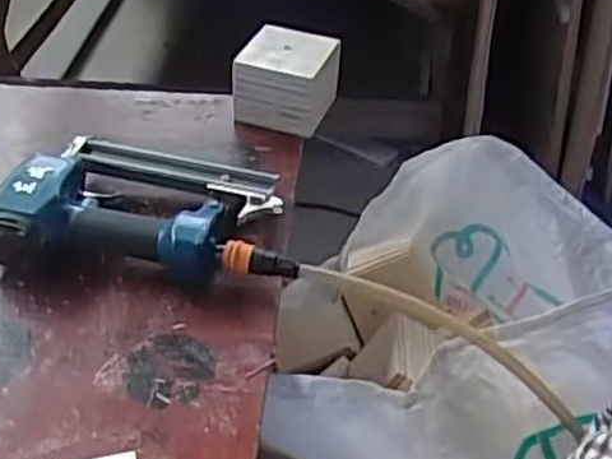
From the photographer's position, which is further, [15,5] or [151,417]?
[15,5]

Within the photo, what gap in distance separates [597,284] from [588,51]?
2.873ft

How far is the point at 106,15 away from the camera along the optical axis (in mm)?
2435

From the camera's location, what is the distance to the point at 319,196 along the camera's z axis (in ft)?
6.139

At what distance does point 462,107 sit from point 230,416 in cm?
141.6

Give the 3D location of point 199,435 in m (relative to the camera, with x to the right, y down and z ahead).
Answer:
(-0.076, 0.145, 0.566)

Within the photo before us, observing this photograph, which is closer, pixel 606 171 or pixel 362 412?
pixel 362 412

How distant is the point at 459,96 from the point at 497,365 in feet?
4.098

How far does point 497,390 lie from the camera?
0.680m

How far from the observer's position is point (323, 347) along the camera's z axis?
2.811 ft

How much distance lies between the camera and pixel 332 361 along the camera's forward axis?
2.823 feet

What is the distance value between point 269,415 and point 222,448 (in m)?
0.088

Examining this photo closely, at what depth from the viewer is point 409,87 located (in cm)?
175.7

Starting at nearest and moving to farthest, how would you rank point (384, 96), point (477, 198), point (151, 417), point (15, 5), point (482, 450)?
point (151, 417) < point (482, 450) < point (477, 198) < point (15, 5) < point (384, 96)

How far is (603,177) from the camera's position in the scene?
1.707m

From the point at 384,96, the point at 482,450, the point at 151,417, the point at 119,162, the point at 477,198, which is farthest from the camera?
the point at 384,96

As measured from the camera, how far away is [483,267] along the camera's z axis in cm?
85.3

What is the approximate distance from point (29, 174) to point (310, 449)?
1.079ft

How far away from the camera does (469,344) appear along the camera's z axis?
0.665 m

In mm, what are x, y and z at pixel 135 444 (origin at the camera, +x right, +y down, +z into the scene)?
(-120, 151, 560)

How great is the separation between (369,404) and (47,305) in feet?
0.899

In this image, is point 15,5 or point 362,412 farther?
point 15,5

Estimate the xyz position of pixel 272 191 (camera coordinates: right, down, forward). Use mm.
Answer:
(-31, -34, 719)
